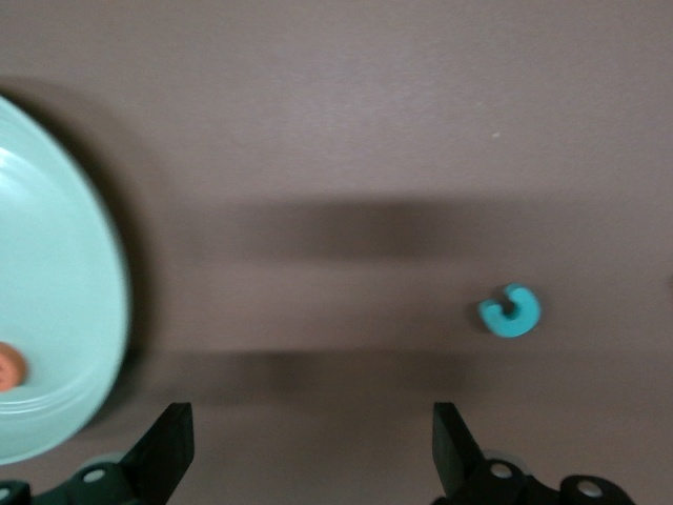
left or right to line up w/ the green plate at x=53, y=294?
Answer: To reach the green plate at x=53, y=294, the hand has to go left.
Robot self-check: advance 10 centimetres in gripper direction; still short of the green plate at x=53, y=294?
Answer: no
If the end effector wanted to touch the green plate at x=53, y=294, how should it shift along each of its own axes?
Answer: Using the gripper's own axes, the move from the fingertips to the green plate at x=53, y=294 is 13.8 centimetres left, 3.9 centimetres up and 4.8 centimetres forward.
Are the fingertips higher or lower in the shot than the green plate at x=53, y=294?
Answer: The fingertips are lower in the shot.
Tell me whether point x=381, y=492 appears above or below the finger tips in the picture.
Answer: Point x=381, y=492 appears below the finger tips in the picture.
